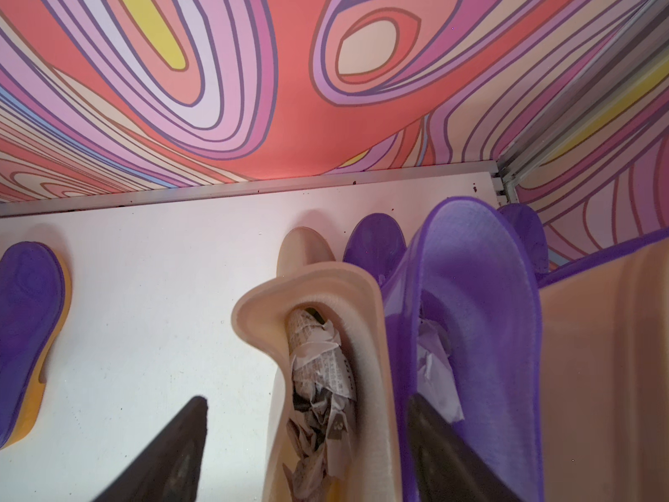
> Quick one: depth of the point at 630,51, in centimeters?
31.2 cm or so.
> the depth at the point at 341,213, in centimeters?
The point at 341,213 sits about 42.6 cm away.
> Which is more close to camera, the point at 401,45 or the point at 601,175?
The point at 401,45 is the nearer one.
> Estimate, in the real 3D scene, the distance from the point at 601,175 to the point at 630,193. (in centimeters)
Roughly 3.9 cm in a straight line.
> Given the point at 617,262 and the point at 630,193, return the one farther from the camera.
the point at 630,193
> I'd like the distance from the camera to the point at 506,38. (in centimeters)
Depth: 30.3 cm.
